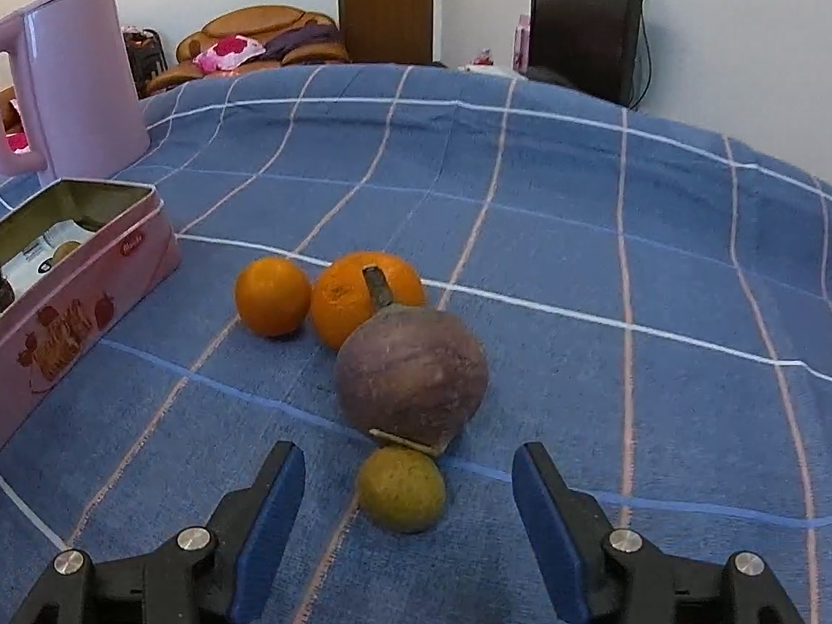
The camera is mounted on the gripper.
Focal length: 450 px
- If the image is given a quarter turn clockwise, would the small yellow-green fruit @ (398,486) end up above or below the tall pink kettle? Return JSON.
- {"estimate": "below"}
- In image coordinates where x increases rightward, what sign, positive or negative, does the horizontal displacement from the small yellow-green fruit @ (398,486) to the tall pink kettle have? Return JSON.
- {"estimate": "negative"}
